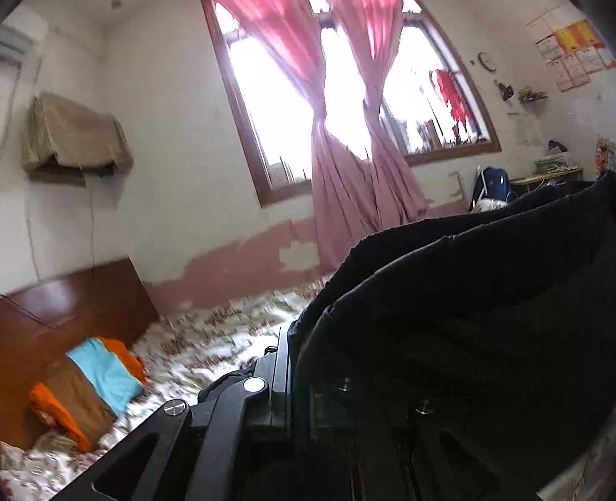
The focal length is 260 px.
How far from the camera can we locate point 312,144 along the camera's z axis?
52.67 inches

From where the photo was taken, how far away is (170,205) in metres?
1.334

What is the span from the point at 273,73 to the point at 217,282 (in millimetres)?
1310

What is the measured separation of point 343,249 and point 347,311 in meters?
1.287

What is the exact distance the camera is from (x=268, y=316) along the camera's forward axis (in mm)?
1032

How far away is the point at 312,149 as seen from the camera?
133.8cm

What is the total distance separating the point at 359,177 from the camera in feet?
4.365

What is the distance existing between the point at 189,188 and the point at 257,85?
738 millimetres

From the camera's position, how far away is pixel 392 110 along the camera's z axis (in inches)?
54.26

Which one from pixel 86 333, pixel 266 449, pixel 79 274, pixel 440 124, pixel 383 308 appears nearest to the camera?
pixel 266 449

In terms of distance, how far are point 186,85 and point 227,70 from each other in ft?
0.909

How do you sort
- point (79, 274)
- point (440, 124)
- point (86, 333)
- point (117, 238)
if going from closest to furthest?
point (86, 333) < point (79, 274) < point (117, 238) < point (440, 124)

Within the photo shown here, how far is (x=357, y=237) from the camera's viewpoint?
4.421 ft

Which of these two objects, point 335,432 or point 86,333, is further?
point 86,333

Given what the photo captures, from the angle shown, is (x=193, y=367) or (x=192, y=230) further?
(x=192, y=230)

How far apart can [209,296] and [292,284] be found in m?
0.493

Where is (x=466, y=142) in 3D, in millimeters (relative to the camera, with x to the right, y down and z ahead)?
(1100, -762, 1417)

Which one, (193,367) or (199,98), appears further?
(199,98)

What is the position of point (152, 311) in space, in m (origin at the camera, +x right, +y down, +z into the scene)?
(-0.924, 0.350, 1.292)

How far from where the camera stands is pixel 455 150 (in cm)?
138.2

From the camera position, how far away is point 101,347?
2.277ft

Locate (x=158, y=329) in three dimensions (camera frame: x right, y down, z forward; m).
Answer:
(-0.770, 0.397, 1.116)

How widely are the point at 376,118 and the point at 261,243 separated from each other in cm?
99.4
